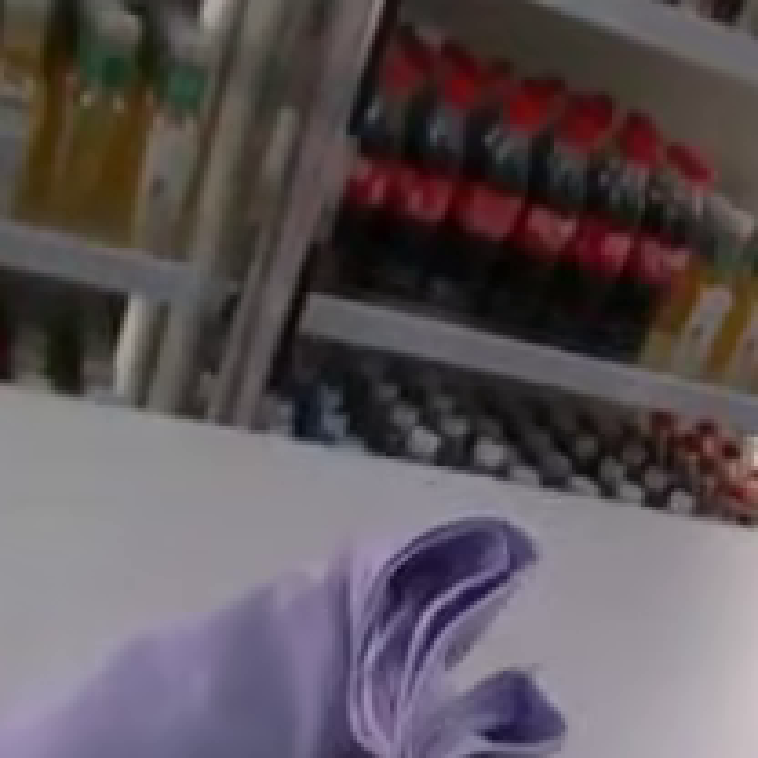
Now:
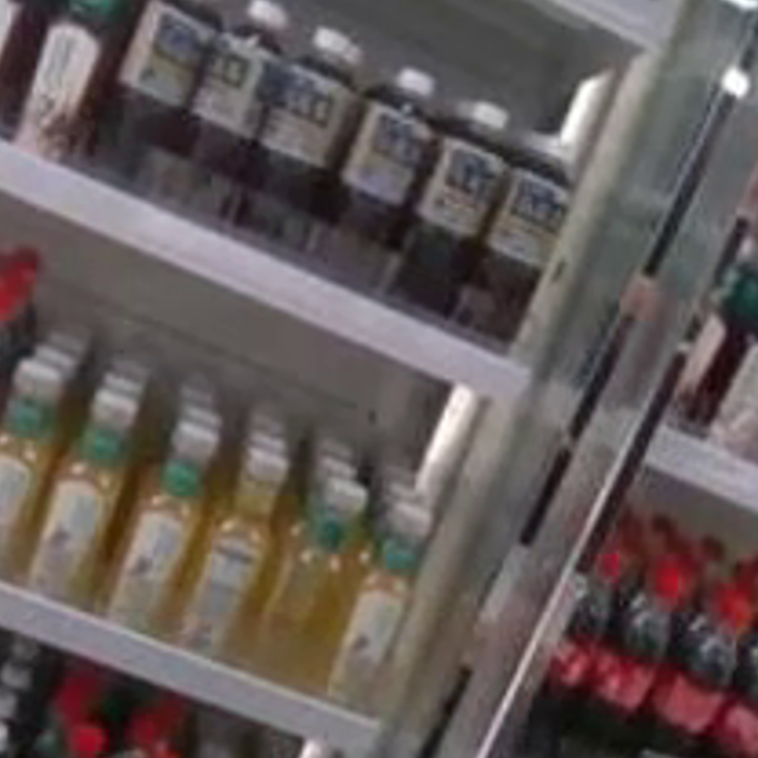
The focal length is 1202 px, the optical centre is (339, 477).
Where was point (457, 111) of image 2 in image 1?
out of view
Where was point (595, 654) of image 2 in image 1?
[395, 171]
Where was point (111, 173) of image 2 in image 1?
out of view
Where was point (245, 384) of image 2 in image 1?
out of view
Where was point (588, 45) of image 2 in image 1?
out of view
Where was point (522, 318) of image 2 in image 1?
out of view
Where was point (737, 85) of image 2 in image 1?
out of view
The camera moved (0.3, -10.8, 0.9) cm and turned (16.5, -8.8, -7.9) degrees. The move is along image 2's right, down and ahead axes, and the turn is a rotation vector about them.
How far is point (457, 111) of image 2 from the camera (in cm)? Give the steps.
Match in image 1: out of view, so can't triangulate
Depth ≈ 110.3 cm
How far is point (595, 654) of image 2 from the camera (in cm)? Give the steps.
Match in image 1: (395, 171)
Lens distortion: small
Corrected for the turn = (395, 171) rotated by (-16.5, 8.8, 7.9) degrees = (597, 544)
Parallax in y = 544 − 654 = -110 px
Pixels from centre = 544 − 477 = 67 px
Depth = (focal length × move down − pixels from centre × move ahead) / parallax = (1202 × (-10.8) − 67 × 0.9) / (-110) = (-12981.6 − 60.3) / (-110) = -13041.9 / (-110) = 118.6 cm
